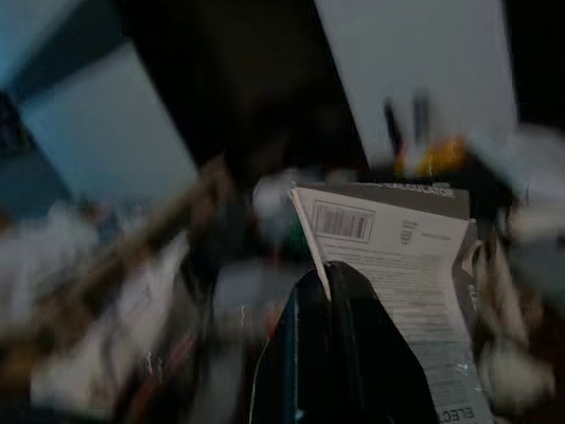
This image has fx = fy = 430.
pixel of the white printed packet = (407, 276)
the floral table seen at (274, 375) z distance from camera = Not visible.
